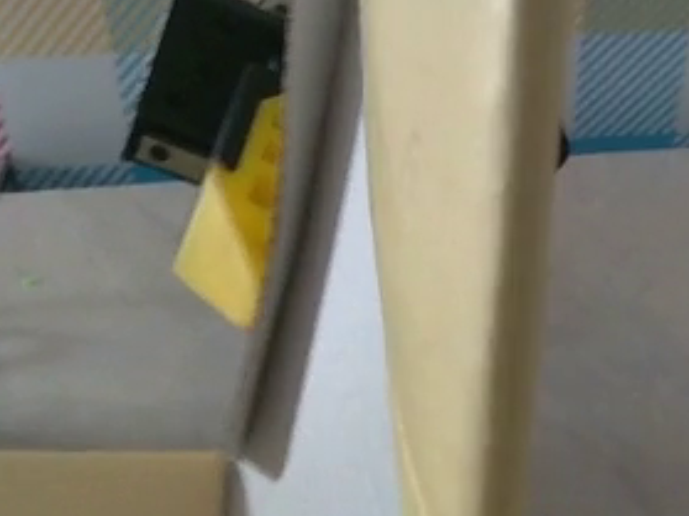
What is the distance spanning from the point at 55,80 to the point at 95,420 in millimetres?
330

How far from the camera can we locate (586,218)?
641mm

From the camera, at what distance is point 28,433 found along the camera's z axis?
483mm

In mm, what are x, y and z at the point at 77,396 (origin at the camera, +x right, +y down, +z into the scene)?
(-134, 71, 504)

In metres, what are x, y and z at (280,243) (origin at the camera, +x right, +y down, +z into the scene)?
(-0.014, -0.003, 0.213)

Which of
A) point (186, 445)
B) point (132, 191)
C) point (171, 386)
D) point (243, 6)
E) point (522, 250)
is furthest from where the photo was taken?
point (132, 191)

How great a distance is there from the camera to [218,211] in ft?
0.76

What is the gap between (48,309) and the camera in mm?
573

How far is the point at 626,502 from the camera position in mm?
422

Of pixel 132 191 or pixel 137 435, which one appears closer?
pixel 137 435

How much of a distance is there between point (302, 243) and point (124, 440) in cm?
29.2

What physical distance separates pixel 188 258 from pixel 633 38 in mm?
584

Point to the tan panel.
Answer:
(480, 188)

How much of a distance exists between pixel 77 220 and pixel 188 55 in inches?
16.26

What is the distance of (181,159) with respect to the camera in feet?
0.97

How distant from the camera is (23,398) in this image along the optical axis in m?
0.51

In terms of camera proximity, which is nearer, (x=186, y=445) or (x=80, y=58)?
(x=186, y=445)

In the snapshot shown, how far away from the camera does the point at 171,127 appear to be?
288 millimetres
